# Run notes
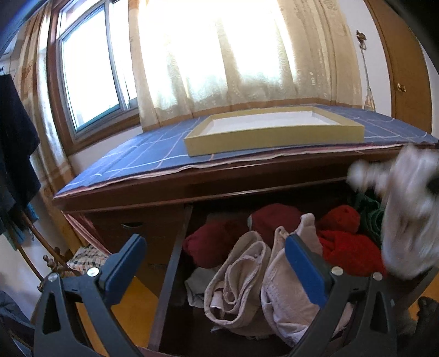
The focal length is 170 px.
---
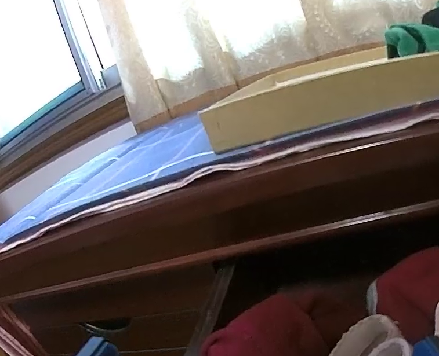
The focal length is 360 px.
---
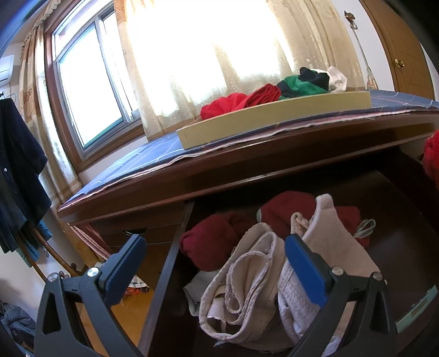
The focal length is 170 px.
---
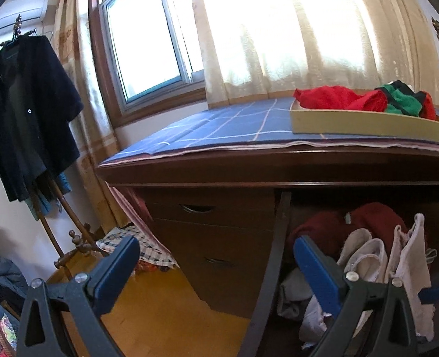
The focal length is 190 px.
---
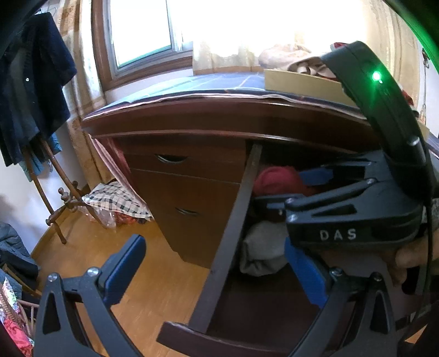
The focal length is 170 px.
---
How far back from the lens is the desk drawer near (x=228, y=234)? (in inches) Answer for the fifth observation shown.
4.9 in
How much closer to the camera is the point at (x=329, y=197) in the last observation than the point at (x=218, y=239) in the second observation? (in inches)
5.2 in
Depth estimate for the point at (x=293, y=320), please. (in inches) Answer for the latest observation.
4.7 in
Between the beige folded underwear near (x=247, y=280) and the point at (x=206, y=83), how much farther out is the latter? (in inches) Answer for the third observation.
19.8 in
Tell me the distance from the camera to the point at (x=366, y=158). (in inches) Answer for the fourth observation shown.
6.2 in
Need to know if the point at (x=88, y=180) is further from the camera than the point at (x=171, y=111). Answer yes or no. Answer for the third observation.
yes
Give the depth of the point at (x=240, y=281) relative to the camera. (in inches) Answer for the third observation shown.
4.5 in
